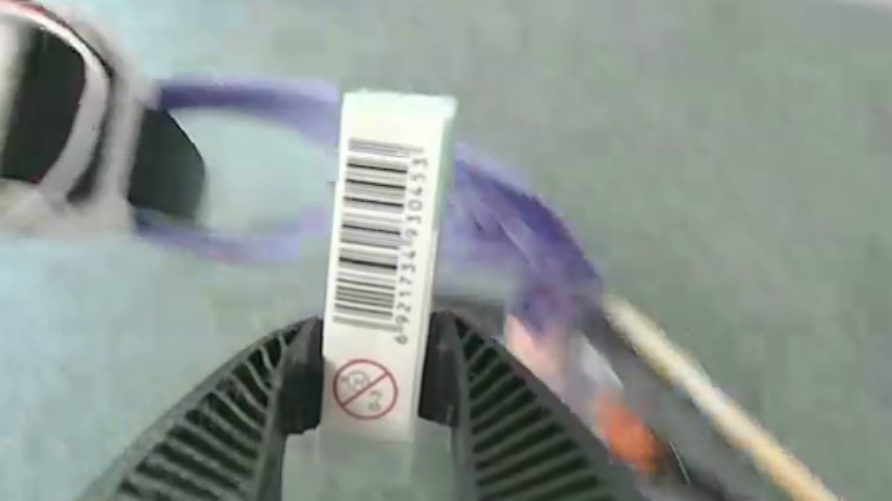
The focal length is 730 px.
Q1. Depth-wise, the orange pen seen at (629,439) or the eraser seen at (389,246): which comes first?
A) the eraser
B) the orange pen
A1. A

